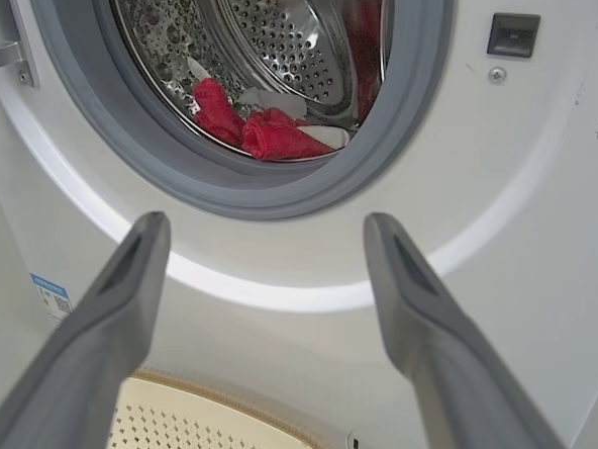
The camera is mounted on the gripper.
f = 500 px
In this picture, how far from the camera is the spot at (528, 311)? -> ~30.8 cm
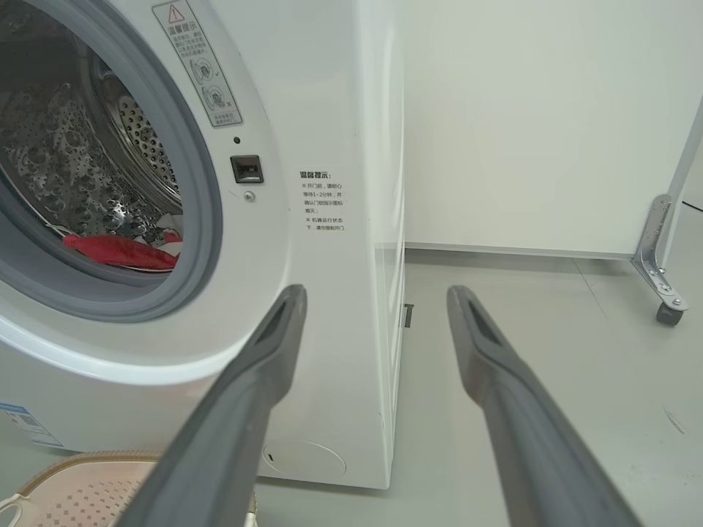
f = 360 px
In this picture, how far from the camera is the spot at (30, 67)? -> ~46.2 cm
